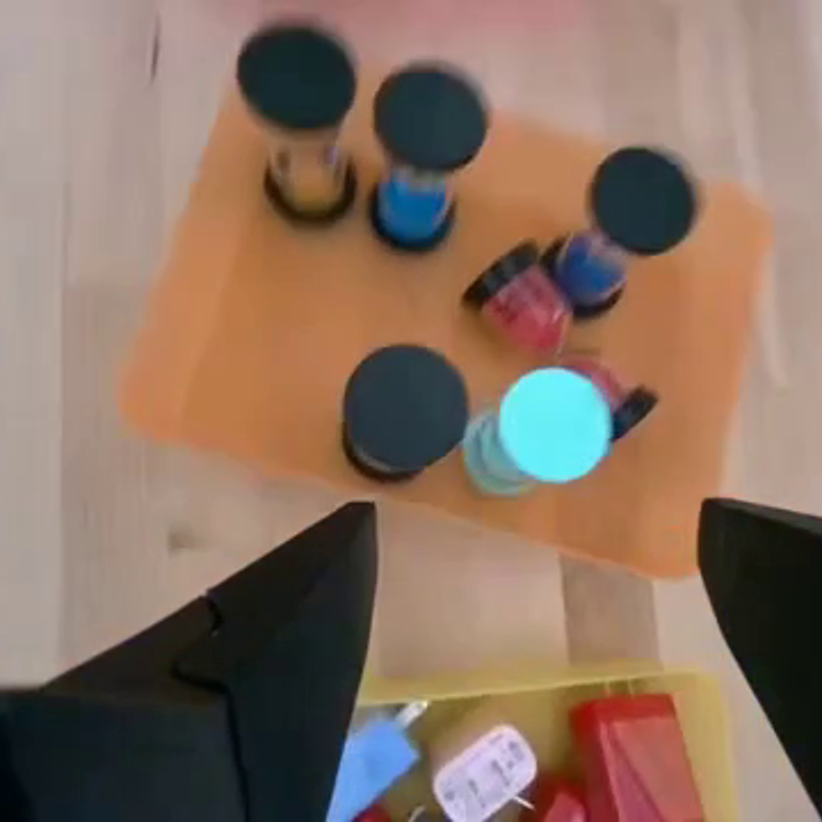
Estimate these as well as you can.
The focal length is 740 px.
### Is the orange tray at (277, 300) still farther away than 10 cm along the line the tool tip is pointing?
Yes

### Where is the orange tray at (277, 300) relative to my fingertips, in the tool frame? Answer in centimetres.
11.1 left, 2.5 down and 27.1 forward

